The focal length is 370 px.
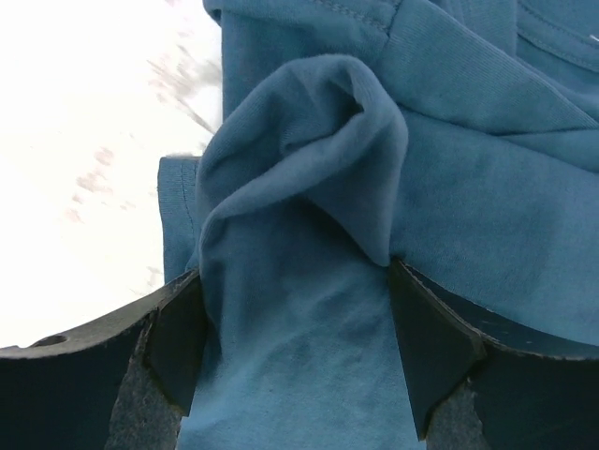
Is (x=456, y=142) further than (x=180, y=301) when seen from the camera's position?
Yes

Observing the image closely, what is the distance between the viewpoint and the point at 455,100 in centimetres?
13.2

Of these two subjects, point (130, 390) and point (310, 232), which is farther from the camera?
point (310, 232)

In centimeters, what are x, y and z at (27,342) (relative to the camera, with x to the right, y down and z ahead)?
(-12.2, 5.1, 16.0)

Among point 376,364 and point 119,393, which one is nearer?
point 119,393

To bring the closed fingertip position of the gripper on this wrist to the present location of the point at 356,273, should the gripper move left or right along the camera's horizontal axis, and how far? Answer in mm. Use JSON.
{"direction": "right", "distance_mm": 22}

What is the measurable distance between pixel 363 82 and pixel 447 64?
3.4cm

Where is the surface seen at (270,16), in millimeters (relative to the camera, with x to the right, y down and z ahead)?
(-12, -70, 121)

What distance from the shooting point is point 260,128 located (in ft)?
0.430

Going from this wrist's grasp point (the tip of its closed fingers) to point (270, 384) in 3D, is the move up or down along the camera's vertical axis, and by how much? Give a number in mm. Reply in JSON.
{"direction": "down", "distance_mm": 47}

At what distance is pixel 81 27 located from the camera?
13.2cm

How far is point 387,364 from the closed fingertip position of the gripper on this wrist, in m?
0.054

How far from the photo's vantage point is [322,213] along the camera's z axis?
0.145m

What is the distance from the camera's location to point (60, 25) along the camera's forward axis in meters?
0.131

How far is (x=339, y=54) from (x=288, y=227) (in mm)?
64

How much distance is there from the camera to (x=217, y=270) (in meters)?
0.136

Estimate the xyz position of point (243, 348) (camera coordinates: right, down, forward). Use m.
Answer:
(-0.024, 0.048, 0.145)

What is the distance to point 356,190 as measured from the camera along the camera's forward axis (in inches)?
5.26

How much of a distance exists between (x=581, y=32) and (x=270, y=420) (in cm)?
19.1

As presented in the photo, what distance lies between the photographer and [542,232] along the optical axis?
143mm

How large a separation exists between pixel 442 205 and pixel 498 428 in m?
0.087

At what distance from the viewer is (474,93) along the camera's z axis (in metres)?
0.130

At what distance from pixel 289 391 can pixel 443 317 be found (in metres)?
0.088

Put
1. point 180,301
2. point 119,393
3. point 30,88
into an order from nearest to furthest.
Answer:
point 119,393
point 180,301
point 30,88

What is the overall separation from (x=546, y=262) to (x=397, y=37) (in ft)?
0.343

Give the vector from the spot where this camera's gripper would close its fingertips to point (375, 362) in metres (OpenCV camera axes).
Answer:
(0.031, 0.038, 0.004)

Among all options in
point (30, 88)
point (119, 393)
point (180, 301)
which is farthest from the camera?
point (30, 88)
